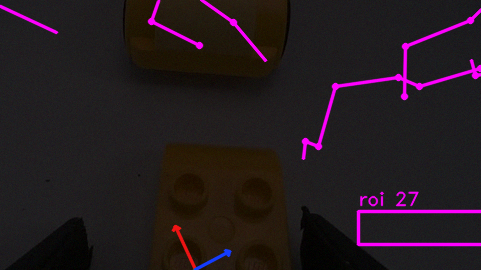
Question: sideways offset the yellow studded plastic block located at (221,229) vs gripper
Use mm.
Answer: Right by 6 mm.

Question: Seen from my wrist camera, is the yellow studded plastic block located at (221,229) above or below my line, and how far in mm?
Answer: Up by 9 mm.

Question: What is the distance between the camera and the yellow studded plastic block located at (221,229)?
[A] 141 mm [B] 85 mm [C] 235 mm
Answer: B

